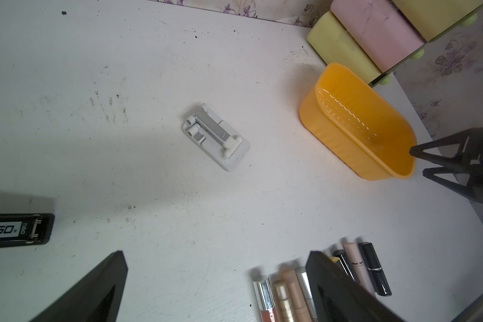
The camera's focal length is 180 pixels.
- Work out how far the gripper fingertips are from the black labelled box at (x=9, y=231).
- ~221 millimetres
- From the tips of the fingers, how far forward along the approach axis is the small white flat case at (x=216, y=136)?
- ~213 millimetres
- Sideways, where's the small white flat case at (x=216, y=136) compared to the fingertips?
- 9 millimetres left
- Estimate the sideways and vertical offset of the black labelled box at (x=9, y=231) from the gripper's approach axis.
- 206 millimetres left / 50 millimetres down
